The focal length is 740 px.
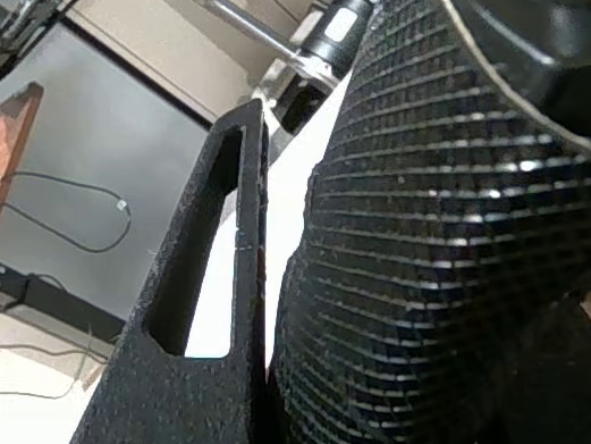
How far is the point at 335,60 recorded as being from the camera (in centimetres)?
124.1

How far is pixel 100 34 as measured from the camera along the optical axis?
5.295ft

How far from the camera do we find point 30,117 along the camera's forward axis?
1135 millimetres

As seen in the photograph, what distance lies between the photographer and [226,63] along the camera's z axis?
5.916ft

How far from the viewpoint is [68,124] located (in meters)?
1.617

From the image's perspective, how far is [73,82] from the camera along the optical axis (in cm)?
158.9

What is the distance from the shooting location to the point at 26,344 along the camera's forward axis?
145.1 cm

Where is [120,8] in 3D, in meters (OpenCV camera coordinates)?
(-0.392, -0.478, 1.613)

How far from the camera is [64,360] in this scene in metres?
1.505

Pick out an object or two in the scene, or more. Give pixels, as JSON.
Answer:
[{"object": "ribbed handle grip", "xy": [442, 226]}]
